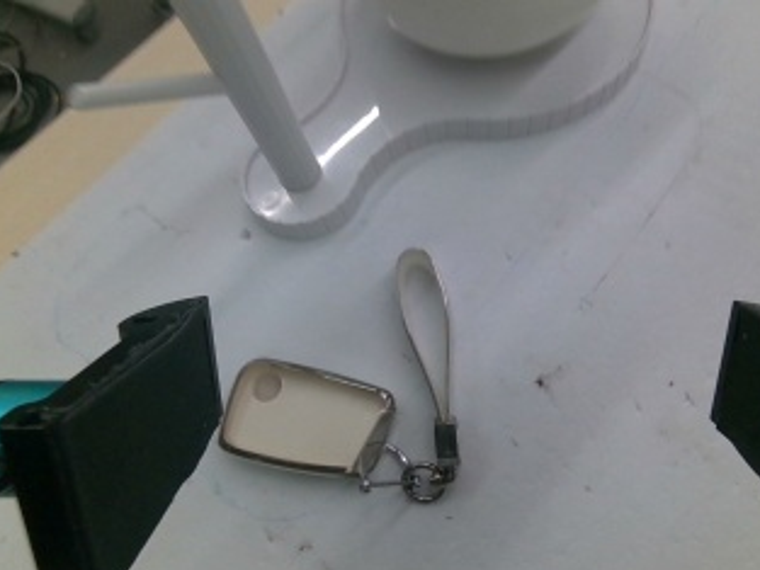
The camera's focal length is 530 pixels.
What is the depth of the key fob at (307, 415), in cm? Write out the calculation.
Real span ≈ 3.8 cm
Edge pixels: (296, 466), (319, 369)
Span in pixels = sqrt((319 - 296)^2 + (466 - 369)^2) = 100 px
Distance from the camera = focal length * real span / span in pixels = 530 * 3.8 / 100 = 20.1 cm
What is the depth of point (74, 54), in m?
1.24
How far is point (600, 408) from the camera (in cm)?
21.2
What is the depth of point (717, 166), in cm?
24.8
